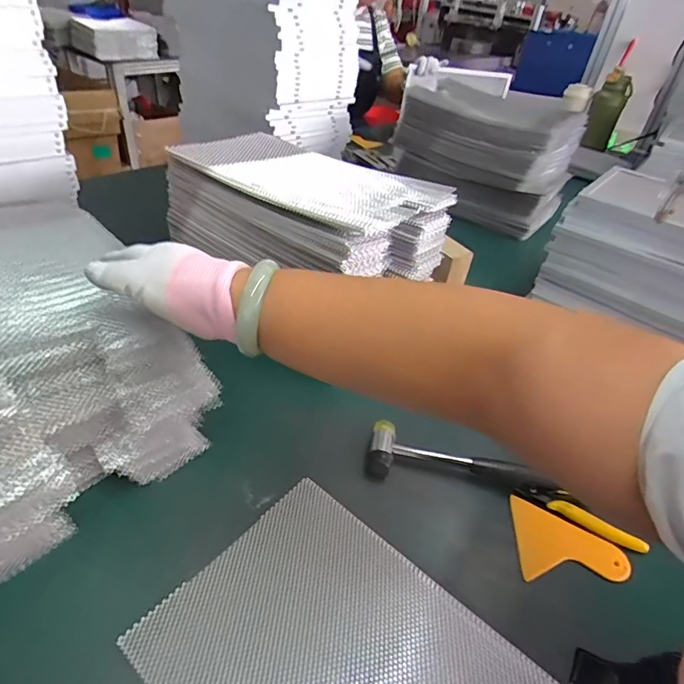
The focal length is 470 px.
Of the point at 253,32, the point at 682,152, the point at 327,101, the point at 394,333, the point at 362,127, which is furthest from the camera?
the point at 362,127

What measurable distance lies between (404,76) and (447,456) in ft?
4.005

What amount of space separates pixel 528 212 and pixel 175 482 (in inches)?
31.96

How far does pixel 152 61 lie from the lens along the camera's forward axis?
1982mm

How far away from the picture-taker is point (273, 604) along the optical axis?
0.384 metres

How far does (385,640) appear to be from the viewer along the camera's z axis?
0.373m

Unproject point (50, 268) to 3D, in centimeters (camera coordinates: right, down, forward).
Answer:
(-25.9, -6.6, 41.9)

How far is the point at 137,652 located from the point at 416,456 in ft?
0.951

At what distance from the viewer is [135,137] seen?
6.973 ft

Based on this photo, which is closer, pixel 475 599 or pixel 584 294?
pixel 475 599

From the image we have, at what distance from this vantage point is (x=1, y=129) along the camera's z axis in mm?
536

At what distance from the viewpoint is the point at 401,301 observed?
32.0 centimetres

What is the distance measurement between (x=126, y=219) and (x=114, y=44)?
1422 millimetres

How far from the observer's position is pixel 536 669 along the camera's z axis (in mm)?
355

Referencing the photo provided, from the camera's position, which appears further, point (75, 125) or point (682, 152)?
point (75, 125)

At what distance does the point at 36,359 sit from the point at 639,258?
2.261ft

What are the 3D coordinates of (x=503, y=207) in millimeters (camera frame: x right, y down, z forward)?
(319, -266, 932)

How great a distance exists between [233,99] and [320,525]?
0.909 meters

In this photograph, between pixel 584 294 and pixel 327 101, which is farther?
pixel 327 101

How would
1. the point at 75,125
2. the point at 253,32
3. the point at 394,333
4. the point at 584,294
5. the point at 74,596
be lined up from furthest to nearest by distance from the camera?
the point at 75,125, the point at 253,32, the point at 584,294, the point at 74,596, the point at 394,333

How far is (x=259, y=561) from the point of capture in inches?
15.94

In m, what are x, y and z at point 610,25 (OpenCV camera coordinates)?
(0.751, -0.887, 1.323)

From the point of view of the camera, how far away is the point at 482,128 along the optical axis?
897mm
